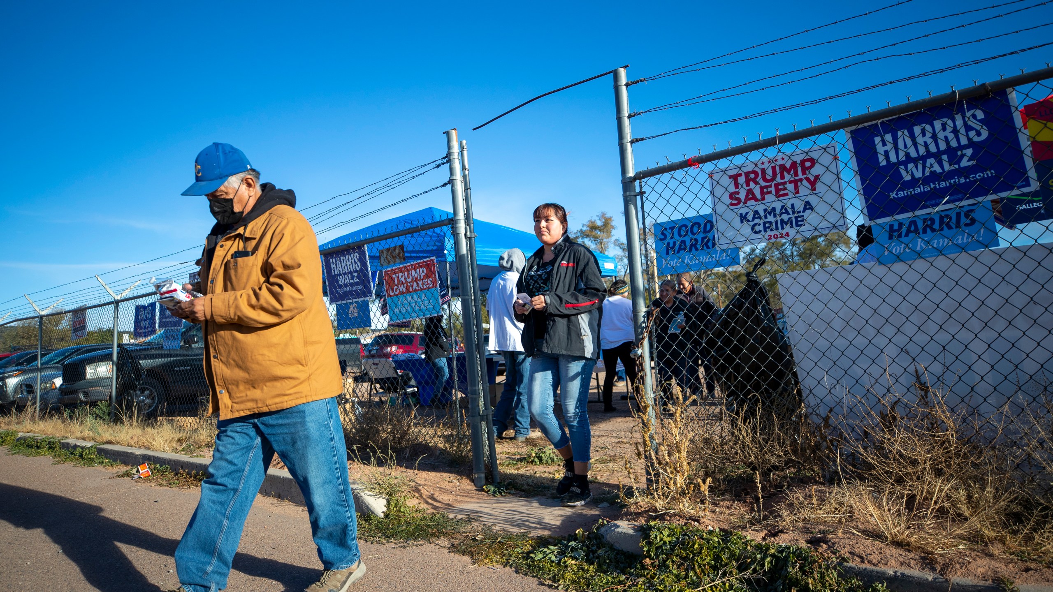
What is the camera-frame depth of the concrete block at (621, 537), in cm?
298.2
